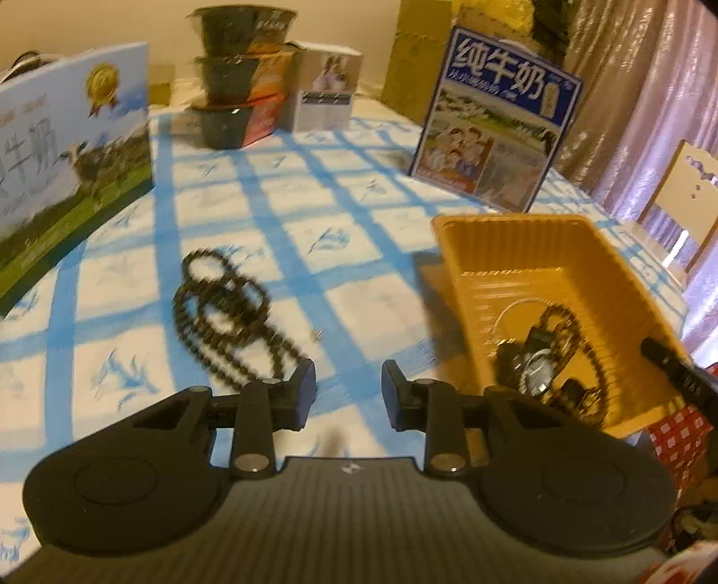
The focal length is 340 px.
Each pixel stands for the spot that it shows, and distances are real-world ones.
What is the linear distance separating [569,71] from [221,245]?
209.6 cm

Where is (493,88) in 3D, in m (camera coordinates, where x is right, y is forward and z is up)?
(0.224, 0.421, 0.305)

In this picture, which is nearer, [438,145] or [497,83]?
[497,83]

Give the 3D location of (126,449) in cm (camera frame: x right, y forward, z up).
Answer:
(-4.9, 5.4, -3.6)

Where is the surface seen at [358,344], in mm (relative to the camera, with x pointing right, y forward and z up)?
(7, 274, -50)

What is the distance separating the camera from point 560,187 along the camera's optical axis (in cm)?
79.8

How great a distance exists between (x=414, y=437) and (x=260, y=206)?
31.3 centimetres

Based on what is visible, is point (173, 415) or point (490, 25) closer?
point (173, 415)

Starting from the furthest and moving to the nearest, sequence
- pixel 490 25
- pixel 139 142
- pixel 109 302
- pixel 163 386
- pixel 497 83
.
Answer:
pixel 490 25 → pixel 497 83 → pixel 139 142 → pixel 109 302 → pixel 163 386

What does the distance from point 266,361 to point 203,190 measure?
27.5cm

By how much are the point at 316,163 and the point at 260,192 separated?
0.142m

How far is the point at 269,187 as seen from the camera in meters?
0.435

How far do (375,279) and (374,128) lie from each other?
0.550m

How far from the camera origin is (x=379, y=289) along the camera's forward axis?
1.076ft

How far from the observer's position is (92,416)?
0.561 feet

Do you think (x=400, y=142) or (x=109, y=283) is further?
(x=400, y=142)

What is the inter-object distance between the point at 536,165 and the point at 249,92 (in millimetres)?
497

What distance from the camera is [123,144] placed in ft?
0.989

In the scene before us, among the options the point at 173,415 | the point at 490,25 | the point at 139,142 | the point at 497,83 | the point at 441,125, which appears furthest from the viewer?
the point at 490,25

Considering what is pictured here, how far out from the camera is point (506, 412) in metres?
0.077

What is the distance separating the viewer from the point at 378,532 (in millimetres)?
42

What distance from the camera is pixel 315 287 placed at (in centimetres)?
31.5

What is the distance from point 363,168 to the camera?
54.3 cm
